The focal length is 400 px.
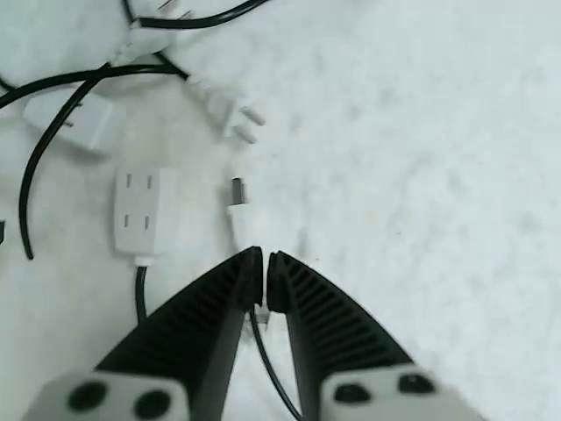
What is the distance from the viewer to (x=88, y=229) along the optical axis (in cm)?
25.0

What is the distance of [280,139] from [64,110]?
0.119m

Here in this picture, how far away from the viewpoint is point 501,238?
0.711 ft

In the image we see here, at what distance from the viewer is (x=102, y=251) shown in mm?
249

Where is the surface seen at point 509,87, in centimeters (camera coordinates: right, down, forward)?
(12.5, -6.3, 21.4)

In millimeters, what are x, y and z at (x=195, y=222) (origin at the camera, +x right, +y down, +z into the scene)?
(-47, 10, 236)

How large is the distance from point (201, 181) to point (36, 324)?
142 millimetres

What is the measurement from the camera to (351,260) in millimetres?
227

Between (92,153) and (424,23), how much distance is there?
20.8 centimetres

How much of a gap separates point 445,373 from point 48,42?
31.1 centimetres

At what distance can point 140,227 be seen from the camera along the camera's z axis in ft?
0.778

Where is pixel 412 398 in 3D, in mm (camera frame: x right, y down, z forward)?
(25, 35, 72)

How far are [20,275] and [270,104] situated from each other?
0.633 ft

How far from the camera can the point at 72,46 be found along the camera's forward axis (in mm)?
252

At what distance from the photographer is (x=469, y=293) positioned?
22.0 centimetres

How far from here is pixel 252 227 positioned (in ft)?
0.760

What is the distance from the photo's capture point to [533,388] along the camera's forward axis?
21.7 cm

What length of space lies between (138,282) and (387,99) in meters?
0.178
